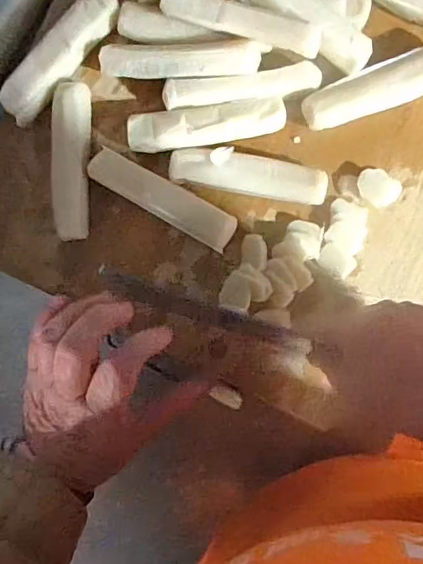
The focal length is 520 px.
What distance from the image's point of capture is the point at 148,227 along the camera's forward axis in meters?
0.453

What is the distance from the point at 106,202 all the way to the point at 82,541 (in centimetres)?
29.6

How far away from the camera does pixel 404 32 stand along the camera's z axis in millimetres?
437

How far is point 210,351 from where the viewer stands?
1.484 feet

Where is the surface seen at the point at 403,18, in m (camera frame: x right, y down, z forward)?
(0.163, -0.224, 0.429)

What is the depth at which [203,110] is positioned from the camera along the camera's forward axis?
1.404 feet

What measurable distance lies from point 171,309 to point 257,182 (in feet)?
0.432

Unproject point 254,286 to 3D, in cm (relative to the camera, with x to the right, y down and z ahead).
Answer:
(3.6, 0.3, 42.7)

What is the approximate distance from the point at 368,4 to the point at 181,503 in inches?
18.22

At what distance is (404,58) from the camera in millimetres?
420

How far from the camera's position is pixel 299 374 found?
0.448 metres

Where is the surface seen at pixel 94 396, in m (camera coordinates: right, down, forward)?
(-0.069, 0.067, 0.310)

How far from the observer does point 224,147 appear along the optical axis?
1.428ft

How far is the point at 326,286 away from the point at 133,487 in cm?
25.3

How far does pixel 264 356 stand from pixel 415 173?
20.4 centimetres

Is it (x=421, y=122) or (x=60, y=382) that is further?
(x=421, y=122)

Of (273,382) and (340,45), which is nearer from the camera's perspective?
(340,45)

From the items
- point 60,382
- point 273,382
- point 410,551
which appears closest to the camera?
point 410,551

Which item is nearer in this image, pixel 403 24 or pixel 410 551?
pixel 410 551

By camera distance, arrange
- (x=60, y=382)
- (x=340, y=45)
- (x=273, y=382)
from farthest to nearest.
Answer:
(x=273, y=382) > (x=340, y=45) > (x=60, y=382)

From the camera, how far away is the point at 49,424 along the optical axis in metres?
0.334

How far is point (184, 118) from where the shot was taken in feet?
1.397

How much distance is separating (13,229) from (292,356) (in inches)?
10.62
